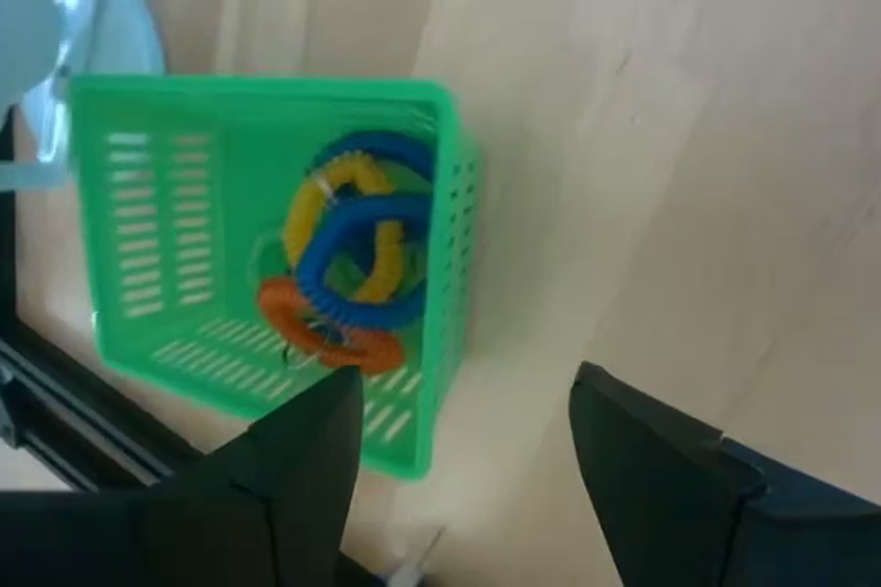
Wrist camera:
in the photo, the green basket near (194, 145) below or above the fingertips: above
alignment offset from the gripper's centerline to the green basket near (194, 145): 4.2in to the left, then 1.6in up
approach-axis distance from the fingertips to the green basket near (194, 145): 5.4in
